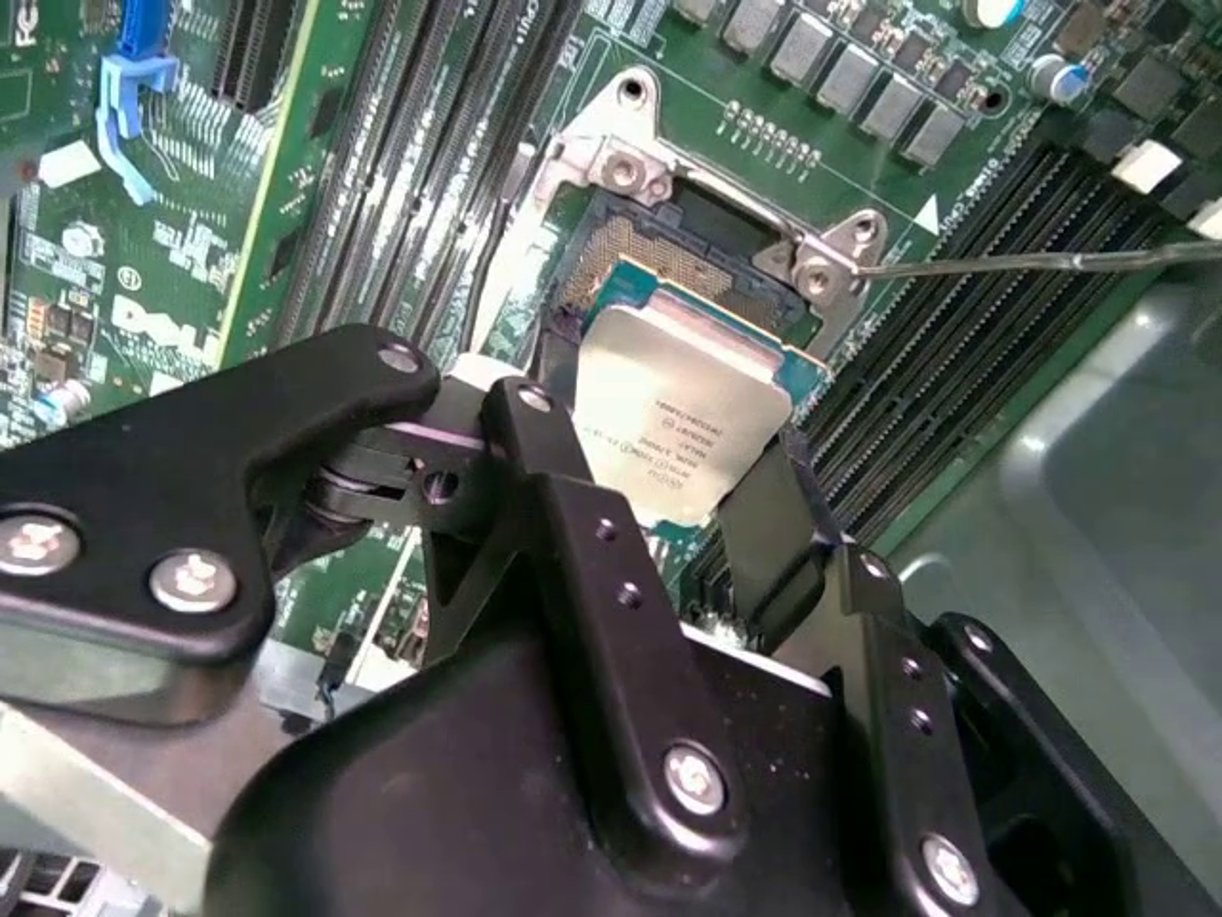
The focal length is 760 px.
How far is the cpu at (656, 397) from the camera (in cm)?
15.3
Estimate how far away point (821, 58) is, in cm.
13.9
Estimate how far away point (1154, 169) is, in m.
0.132
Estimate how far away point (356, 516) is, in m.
0.104
